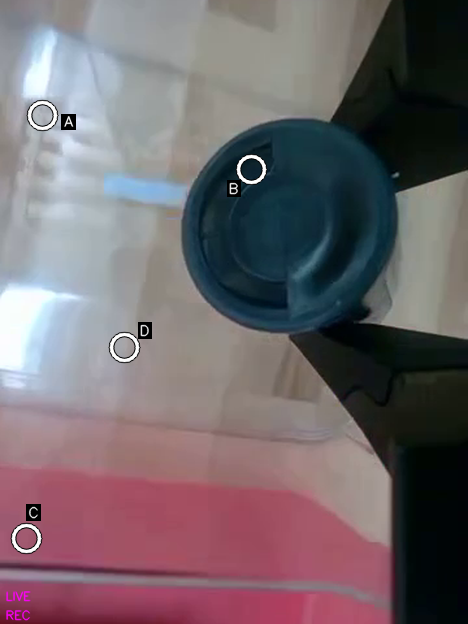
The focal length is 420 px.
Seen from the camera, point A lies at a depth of 16.4 cm.
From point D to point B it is 11.7 cm.
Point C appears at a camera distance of 17.1 cm.
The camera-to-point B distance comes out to 7.8 cm.
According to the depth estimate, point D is 17.6 cm from the camera.
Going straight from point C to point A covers 16.8 cm.
